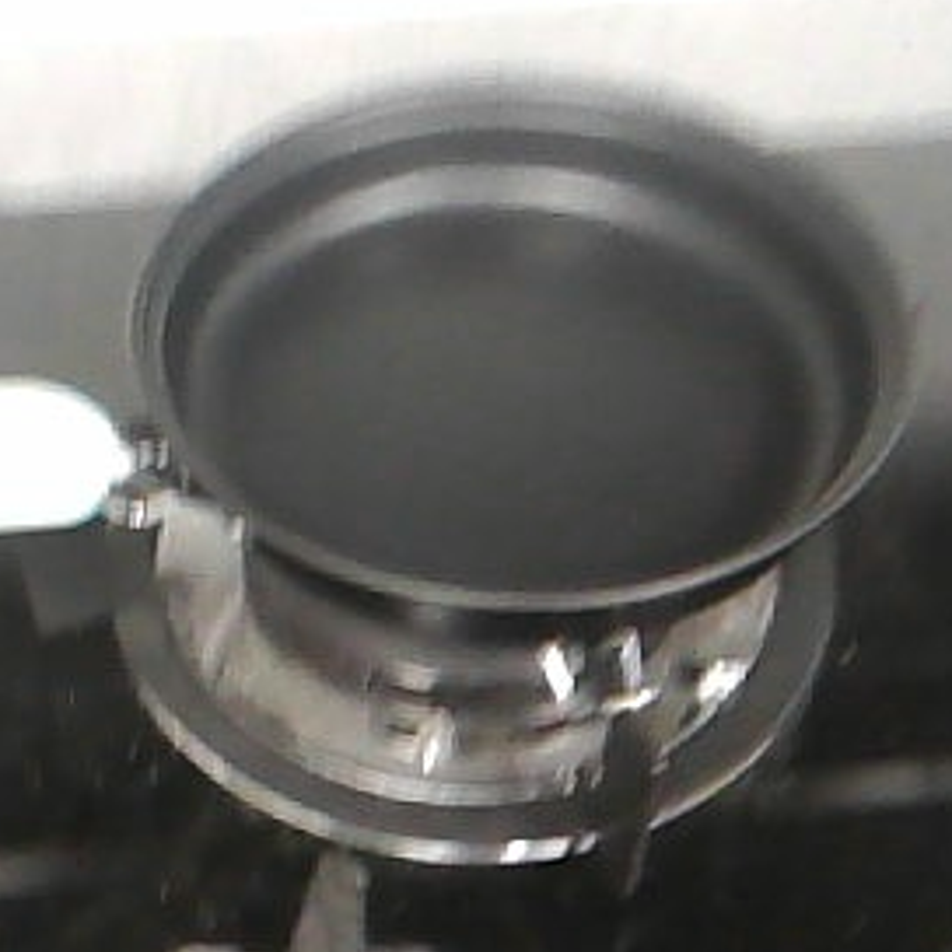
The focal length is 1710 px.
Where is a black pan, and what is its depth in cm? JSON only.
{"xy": [505, 355], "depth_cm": 41.6}
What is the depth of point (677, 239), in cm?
42.0
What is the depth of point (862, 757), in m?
0.406
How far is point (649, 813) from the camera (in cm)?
38.8
